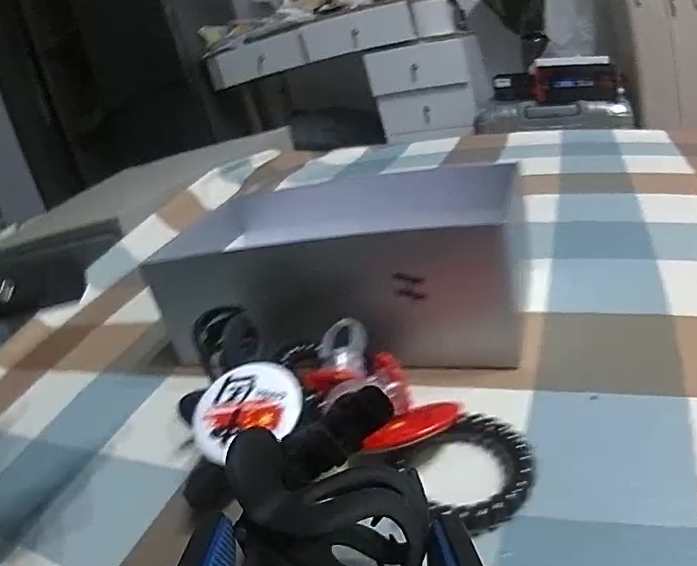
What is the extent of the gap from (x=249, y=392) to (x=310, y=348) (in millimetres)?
36

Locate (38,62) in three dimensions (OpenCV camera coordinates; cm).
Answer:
(-152.0, -119.7, 225.7)

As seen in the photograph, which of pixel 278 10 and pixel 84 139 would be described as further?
pixel 84 139

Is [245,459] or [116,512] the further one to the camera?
[116,512]

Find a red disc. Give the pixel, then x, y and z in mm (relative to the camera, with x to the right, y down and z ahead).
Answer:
[421, 429], at (24, 47, 168)

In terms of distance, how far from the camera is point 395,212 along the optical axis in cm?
30.8

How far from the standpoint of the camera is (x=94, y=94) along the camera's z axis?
226.6 centimetres

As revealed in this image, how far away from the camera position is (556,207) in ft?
1.245

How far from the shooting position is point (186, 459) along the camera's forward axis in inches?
8.42

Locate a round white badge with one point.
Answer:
(252, 412)

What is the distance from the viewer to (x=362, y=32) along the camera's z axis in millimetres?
1705

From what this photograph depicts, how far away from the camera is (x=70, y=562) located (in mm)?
168

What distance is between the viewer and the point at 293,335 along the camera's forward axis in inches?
10.05

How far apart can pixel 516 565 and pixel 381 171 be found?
50.1 centimetres

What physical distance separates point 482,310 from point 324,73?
2.233 metres

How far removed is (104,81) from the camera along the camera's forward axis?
2118 millimetres

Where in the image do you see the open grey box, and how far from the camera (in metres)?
(373, 288), 0.225 metres

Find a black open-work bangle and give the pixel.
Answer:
[364, 533]

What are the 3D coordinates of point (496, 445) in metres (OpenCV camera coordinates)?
(0.053, 0.056, 0.178)

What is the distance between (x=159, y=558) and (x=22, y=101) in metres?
2.996

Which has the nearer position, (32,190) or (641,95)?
(641,95)
